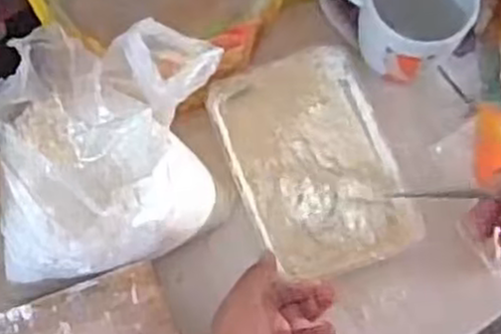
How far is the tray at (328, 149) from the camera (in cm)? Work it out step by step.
Edges: (264, 64), (358, 269)
Actual span ≈ 16.9 cm
Apparent span = √((358 − 264)² + (269 − 64)²) = 226 px
Focal length ≈ 770 px
Depth = focal length × actual span ÷ apparent span = 770 × 16.9 ÷ 226 = 57.6 cm
